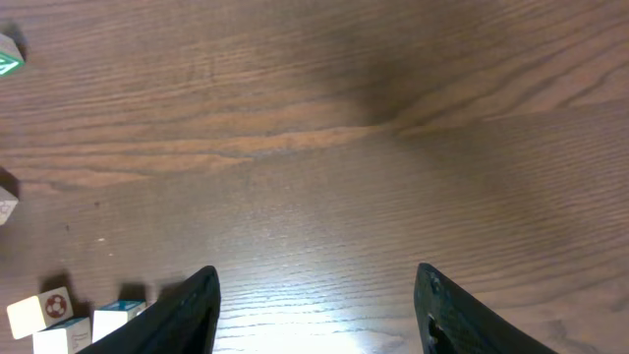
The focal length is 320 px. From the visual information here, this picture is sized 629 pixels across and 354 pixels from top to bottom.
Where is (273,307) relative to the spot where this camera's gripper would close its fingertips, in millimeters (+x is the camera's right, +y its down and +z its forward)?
(-34, 86, 197)

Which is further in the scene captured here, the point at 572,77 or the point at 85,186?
the point at 85,186

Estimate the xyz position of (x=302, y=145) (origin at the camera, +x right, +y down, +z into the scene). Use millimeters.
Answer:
(-9, -29, 303)

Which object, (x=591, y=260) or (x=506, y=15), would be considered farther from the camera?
(x=506, y=15)

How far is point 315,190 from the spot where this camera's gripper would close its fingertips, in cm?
20.5

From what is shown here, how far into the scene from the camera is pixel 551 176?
283 millimetres

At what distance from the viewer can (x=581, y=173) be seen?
0.281 meters

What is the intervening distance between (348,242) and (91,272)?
0.250 m

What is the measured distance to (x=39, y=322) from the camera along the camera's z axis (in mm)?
276

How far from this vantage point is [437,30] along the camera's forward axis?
11.94 inches

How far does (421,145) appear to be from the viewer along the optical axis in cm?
29.5

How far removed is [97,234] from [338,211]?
0.775 feet

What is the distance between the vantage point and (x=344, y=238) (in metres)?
0.292

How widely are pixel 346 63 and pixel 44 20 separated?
32.3 centimetres

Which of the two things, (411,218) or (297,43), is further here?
(297,43)

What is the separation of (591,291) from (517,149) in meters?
0.135

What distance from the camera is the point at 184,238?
0.995ft

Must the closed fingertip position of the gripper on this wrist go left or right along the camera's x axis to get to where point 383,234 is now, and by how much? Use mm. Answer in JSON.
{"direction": "right", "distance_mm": 66}

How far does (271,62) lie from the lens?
1.026ft

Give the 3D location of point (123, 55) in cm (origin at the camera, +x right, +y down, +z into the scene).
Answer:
(-19.4, -12.3, 32.5)

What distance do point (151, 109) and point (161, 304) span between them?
0.295m

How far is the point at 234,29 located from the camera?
31.9cm

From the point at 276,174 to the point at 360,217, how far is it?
8.8 cm

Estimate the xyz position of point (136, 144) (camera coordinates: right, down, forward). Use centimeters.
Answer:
(-17.4, -3.1, 31.5)

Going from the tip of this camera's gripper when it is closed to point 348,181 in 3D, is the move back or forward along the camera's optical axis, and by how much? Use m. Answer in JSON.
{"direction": "forward", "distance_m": 0.202}
